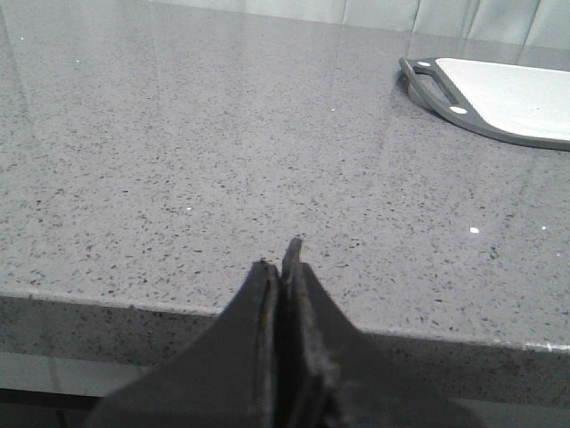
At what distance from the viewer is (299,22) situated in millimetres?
691

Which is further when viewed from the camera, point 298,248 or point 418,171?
point 418,171

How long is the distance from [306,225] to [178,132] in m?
0.134

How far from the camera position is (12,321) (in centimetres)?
17.9

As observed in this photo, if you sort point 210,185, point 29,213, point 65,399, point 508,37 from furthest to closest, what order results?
1. point 508,37
2. point 210,185
3. point 29,213
4. point 65,399

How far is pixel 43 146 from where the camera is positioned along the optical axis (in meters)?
0.278

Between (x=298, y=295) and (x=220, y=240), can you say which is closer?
(x=298, y=295)

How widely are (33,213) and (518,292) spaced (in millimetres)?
238

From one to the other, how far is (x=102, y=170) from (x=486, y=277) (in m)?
0.218

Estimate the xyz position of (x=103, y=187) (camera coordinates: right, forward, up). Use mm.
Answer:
(-102, 245, 4)

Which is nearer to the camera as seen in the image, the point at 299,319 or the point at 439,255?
the point at 299,319

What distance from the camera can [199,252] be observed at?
20.7 cm

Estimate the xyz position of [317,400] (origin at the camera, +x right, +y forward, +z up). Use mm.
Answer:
(5, 63, -30)

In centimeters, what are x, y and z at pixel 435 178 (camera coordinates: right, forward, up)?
(10.0, 29.3, 1.0)

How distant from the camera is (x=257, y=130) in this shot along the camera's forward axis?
0.330 metres

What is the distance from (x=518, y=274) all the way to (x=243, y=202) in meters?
0.145

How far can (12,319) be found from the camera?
0.178 m

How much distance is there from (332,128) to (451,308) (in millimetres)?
189

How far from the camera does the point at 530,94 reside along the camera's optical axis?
0.459 metres

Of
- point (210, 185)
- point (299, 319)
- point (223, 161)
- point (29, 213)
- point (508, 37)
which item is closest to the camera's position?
point (299, 319)

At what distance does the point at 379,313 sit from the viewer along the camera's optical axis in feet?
0.607

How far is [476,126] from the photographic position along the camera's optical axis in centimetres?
36.6

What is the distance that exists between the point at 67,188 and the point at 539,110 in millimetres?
407
